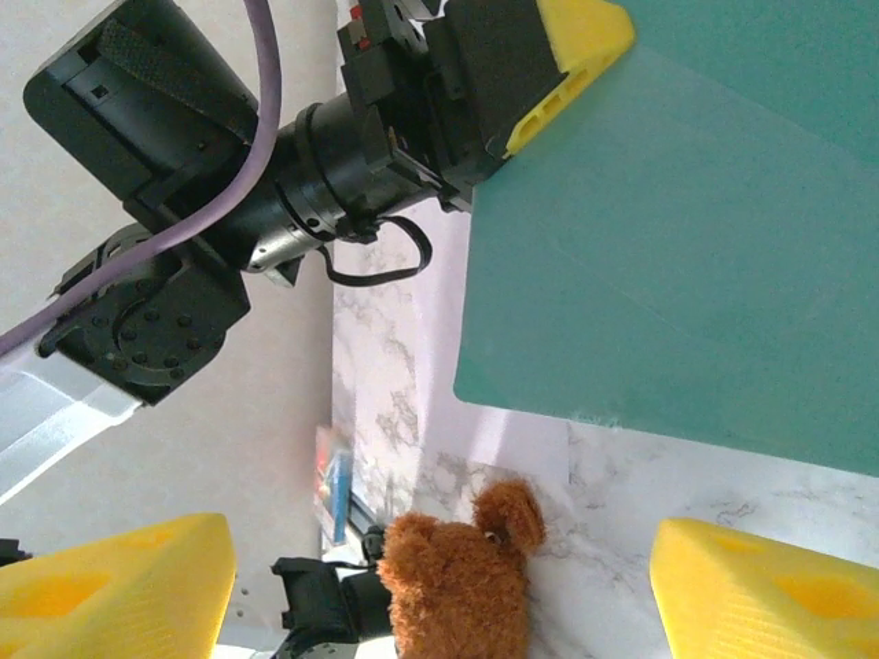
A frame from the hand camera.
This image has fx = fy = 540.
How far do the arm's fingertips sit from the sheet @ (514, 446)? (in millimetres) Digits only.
306

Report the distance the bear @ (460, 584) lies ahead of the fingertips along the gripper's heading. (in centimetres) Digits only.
17.4

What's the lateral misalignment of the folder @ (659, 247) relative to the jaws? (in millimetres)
76 right

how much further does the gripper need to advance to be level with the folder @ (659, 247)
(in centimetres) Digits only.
11.8

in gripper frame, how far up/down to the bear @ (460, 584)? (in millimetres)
214 down

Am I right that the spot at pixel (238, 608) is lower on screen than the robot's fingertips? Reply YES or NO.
YES.

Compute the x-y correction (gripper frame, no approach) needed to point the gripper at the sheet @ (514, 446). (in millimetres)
51 right, then 165 down

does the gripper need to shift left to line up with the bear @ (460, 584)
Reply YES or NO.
NO.

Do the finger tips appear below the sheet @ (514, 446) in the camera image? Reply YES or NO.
YES.

